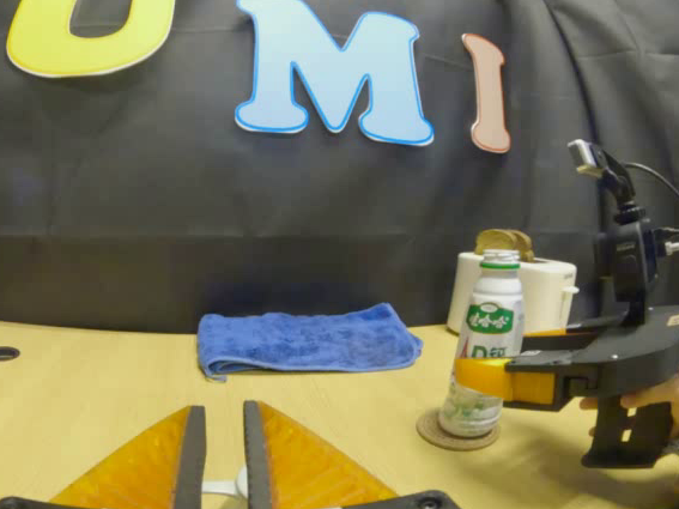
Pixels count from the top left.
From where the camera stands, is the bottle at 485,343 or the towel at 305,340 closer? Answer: the bottle
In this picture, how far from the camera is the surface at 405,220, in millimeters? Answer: 729 millimeters
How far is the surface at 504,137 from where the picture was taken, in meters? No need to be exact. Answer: 0.82 meters
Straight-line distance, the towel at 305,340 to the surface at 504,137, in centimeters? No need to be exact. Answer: 69 centimeters
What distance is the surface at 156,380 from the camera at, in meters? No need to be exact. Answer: 0.43 meters
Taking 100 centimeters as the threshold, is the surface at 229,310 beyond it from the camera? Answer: nope
